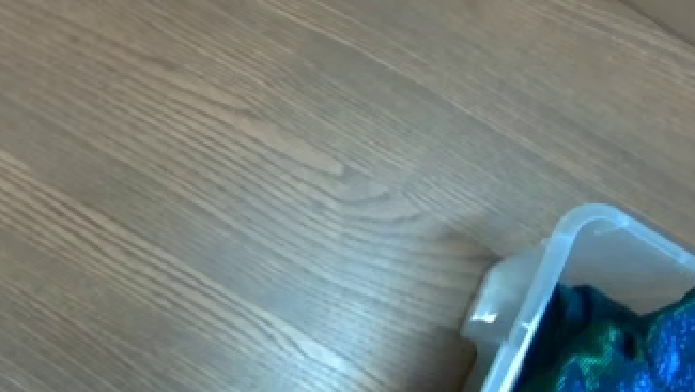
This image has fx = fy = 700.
**Question:** Estimate the distance from the camera to the spot at (405, 290). I need it in mm.
**Answer:** 521 mm

**Question:** Relative to the camera, is the spot at (693, 281) nearer than the spot at (214, 142)? True or false?
**Answer:** true

**Question:** Is the spot at (67, 300) nearer the camera than the spot at (497, 151), or is it the reverse?
**Answer:** the spot at (67, 300)

**Question:** What's the distance from my viewpoint to the spot at (95, 215) in mm?
**Answer:** 482 mm

**Question:** How far from the camera would you say the spot at (116, 326) is in mm?
**Answer:** 471 mm

